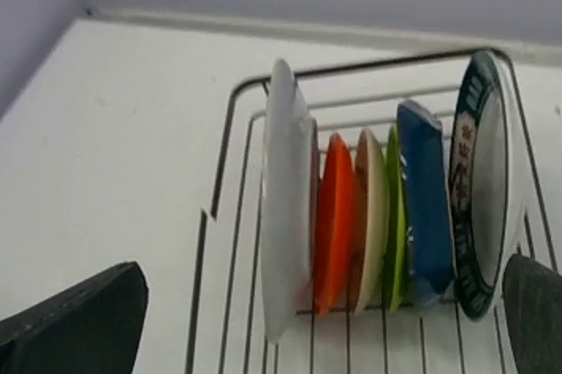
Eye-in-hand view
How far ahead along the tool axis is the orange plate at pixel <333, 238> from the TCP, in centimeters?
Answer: 17.4 centimeters
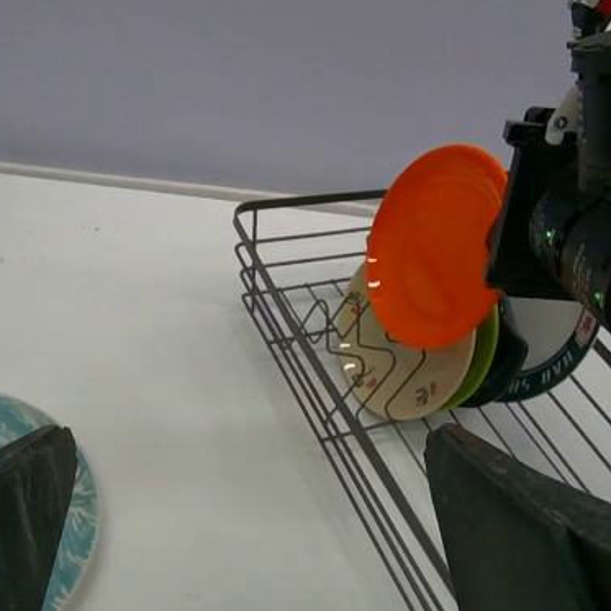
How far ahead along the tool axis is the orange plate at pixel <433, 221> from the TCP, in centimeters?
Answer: 30.9 centimeters
